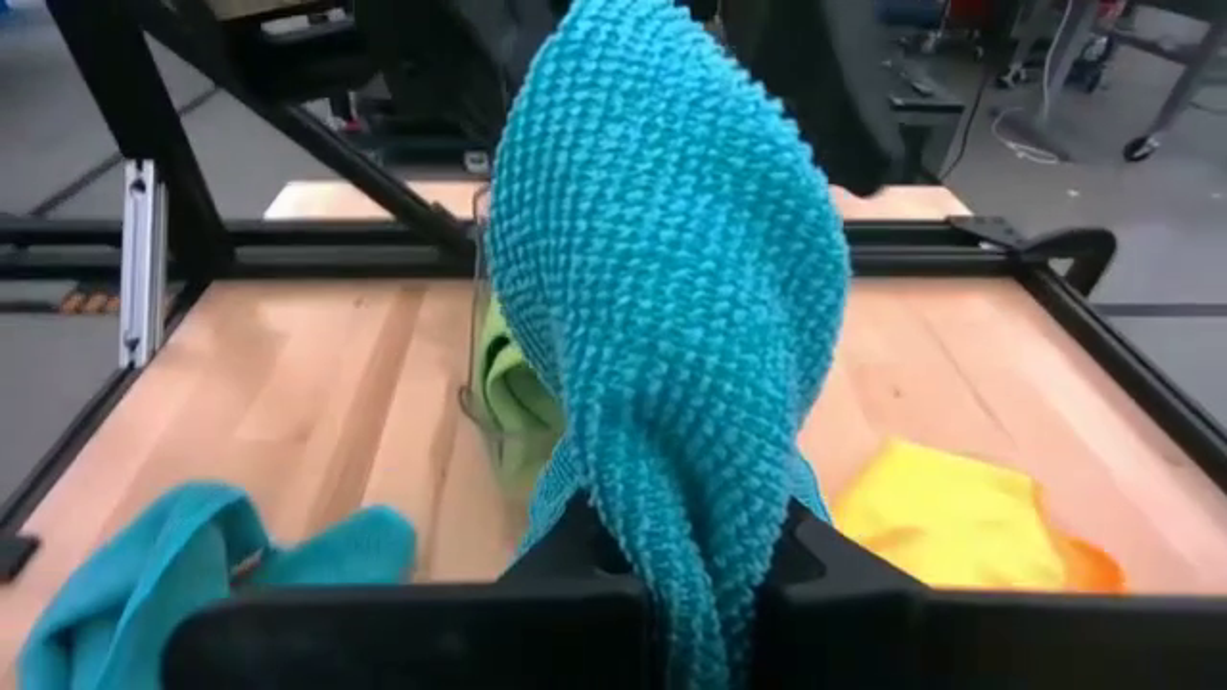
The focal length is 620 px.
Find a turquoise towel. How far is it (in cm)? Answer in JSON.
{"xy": [675, 518], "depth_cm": 6.1}
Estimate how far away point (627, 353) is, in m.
0.06
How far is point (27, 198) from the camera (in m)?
2.24
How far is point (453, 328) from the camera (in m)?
0.49
